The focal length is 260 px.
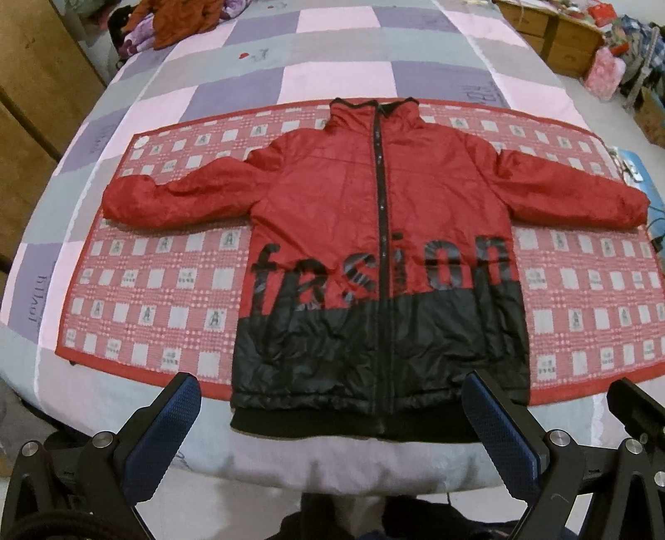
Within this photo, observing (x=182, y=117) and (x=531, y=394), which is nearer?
(x=531, y=394)

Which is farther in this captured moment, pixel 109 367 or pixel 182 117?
pixel 182 117

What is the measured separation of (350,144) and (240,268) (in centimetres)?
32.7

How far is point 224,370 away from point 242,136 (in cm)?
55.1

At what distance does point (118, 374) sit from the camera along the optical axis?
1.357 ft

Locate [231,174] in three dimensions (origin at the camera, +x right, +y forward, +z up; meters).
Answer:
(-0.195, 0.506, 0.202)

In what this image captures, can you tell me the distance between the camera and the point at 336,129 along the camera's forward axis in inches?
20.65

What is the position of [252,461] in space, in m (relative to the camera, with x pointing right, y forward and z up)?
(-0.119, 0.347, -0.301)

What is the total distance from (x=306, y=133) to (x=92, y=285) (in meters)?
0.64

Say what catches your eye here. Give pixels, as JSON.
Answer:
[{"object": "red checked mat", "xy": [166, 282]}]

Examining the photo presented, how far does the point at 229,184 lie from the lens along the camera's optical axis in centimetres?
50.0

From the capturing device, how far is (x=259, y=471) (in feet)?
1.11

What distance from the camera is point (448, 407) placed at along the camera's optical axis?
32.3 centimetres

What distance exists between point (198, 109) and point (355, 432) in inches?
36.95

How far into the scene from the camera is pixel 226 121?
2.094ft

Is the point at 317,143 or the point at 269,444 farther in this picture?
the point at 317,143

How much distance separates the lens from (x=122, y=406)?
38.8 centimetres

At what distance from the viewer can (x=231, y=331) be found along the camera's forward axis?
0.43 meters
